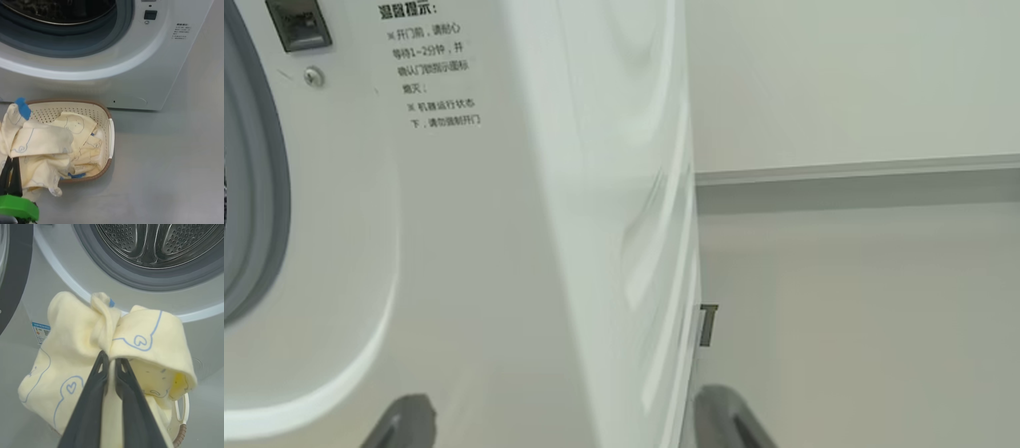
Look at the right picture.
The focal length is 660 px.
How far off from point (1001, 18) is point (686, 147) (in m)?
0.414

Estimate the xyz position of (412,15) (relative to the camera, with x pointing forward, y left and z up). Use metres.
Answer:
(0.232, 0.072, 0.071)

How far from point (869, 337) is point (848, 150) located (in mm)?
269

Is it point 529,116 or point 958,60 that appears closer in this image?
point 529,116

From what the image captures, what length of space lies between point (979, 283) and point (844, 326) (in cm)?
16.8

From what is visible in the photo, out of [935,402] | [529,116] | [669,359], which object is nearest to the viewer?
[529,116]

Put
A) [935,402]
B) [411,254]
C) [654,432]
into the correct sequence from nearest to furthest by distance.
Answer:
[411,254], [654,432], [935,402]

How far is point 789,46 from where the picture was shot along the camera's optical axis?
826 millimetres

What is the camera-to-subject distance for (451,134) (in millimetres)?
254

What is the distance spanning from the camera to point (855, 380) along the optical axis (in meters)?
0.670

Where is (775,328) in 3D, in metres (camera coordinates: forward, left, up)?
(0.756, -0.172, -0.119)

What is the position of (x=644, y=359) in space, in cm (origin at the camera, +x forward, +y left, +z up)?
(43.5, -1.5, -9.0)

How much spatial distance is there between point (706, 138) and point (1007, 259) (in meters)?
0.381

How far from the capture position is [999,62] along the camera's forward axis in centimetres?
81.1

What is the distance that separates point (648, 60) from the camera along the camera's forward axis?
44.2cm

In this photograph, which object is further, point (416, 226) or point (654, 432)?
point (654, 432)

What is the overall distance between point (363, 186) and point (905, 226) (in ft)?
2.521

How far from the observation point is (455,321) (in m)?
0.306

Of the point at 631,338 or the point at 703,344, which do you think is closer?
the point at 631,338

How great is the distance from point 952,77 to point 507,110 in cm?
72.9

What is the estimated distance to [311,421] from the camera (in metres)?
0.373

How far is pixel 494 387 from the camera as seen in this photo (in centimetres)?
32.5

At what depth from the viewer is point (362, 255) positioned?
0.315 meters
